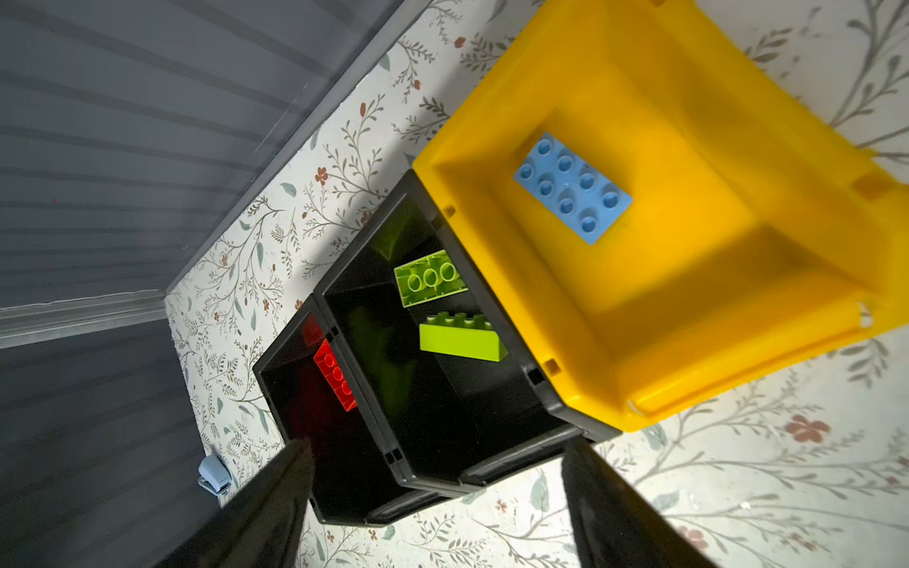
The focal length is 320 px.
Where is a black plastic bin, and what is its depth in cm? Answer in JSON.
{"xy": [358, 493], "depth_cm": 29.1}
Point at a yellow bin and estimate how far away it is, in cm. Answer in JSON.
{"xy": [734, 277], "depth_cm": 16.9}
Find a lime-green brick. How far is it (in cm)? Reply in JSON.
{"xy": [459, 336], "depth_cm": 22.5}
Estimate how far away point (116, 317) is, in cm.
58.7
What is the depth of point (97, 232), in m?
0.407
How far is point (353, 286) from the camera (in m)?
0.249
